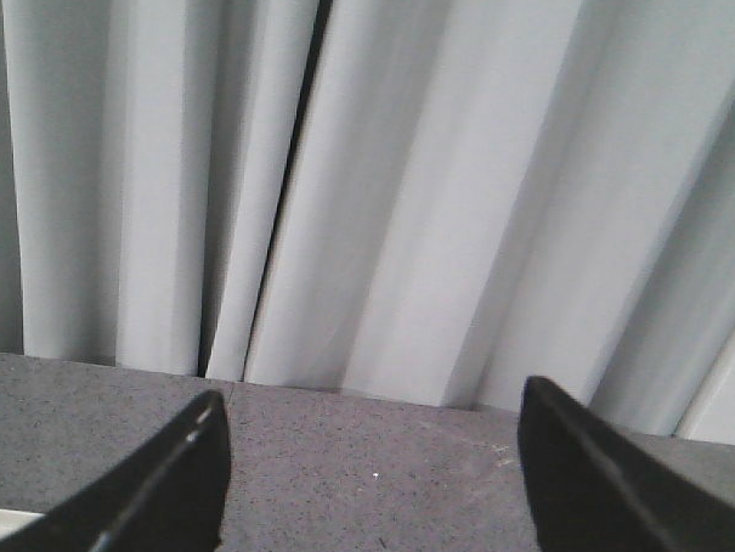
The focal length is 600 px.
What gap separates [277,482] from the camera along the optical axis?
581mm

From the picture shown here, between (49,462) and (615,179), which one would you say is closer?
(49,462)

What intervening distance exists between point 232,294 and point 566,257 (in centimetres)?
36.4

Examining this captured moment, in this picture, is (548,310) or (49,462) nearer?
(49,462)

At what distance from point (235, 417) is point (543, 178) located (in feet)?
1.333

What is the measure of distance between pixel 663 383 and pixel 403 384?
313 mm

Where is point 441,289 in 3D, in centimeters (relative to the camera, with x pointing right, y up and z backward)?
(8.1, -1.5, -65.2)

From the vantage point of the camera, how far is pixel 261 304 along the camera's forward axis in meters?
0.648

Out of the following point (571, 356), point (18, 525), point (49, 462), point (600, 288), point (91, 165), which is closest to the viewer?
point (18, 525)

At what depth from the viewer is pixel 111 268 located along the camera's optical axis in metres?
0.652

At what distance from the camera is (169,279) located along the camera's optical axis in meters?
0.615

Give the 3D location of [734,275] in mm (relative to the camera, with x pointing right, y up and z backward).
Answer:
(396, 1, -651)

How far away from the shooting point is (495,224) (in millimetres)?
603

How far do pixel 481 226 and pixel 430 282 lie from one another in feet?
0.286

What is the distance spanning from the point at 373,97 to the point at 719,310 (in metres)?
0.452

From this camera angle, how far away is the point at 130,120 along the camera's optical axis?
0.556 meters

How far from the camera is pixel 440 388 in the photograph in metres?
0.707

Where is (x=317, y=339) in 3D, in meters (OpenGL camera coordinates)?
(-0.057, -0.073, -0.691)

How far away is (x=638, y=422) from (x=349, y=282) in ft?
1.336

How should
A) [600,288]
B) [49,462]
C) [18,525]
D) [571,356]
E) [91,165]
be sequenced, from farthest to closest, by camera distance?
[571,356] > [600,288] > [91,165] > [49,462] > [18,525]

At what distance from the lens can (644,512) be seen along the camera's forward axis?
0.228ft

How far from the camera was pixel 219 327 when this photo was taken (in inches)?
25.77
